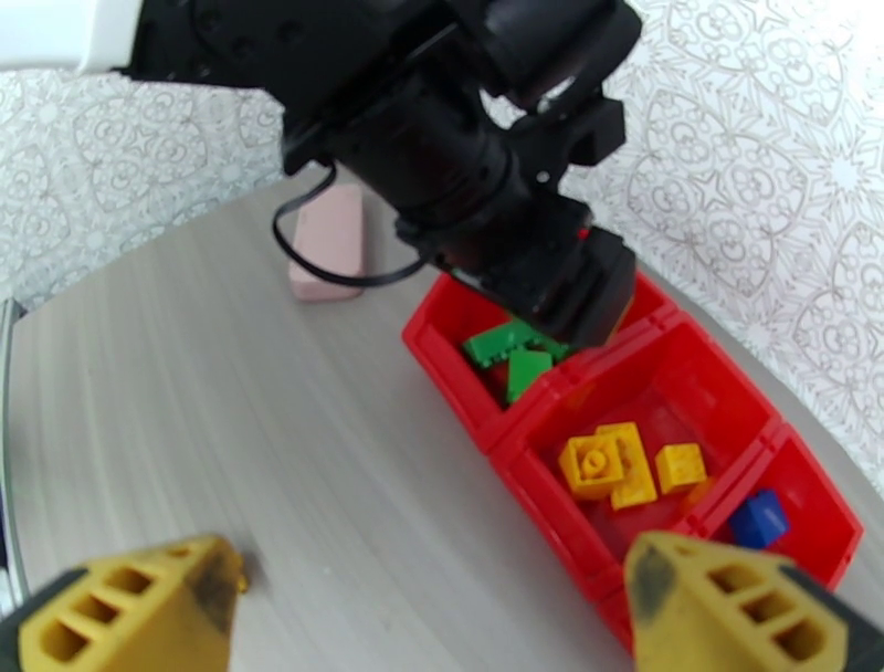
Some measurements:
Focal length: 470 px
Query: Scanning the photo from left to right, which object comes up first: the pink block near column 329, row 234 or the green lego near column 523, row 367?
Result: the pink block
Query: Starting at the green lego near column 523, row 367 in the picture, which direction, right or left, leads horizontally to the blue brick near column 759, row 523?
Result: right
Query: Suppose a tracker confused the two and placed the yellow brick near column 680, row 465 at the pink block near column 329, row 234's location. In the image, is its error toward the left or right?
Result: left
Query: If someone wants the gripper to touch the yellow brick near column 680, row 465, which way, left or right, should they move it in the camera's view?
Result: right
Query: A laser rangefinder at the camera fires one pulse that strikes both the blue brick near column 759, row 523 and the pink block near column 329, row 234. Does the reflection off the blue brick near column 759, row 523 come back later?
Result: no
